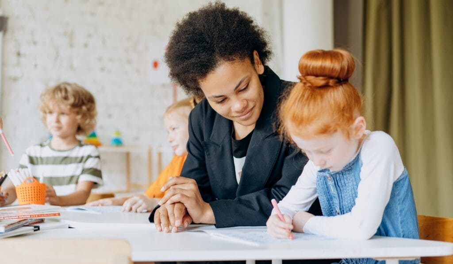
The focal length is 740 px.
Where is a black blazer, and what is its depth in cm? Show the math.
Location: (257, 168)
Edge pixels: (233, 226), (266, 67)
Size in the image = √((266 − 233)² + (226 − 67)²) = 162 px
Real size ≈ 48.1 cm
Distance from the camera = focal length × real size / size in the image = 740 × 48.1 / 162 = 219.7 cm
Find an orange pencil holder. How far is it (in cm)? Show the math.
Location: (31, 192)
Edge pixels: (16, 191), (45, 192)
Size in the image = √((45 − 16)² + (192 − 191)²) = 29 px
Real size ≈ 10.2 cm
Distance from the camera = focal length × real size / size in the image = 740 × 10.2 / 29 = 260.3 cm
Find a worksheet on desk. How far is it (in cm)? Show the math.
Location: (252, 234)
Edge pixels: (186, 229), (334, 239)
Size in the image = √((334 − 186)² + (239 − 229)²) = 148 px
Real size ≈ 36.1 cm
Distance from the camera = focal length × real size / size in the image = 740 × 36.1 / 148 = 180.5 cm
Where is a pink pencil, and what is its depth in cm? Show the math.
Location: (280, 215)
Edge pixels: (272, 199), (293, 239)
Size in the image = √((293 − 272)² + (239 − 199)²) = 45 px
Real size ≈ 11.2 cm
Distance from the camera = focal length × real size / size in the image = 740 × 11.2 / 45 = 184.2 cm
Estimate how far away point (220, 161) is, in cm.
228.4
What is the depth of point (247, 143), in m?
2.253
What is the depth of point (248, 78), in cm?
211.4
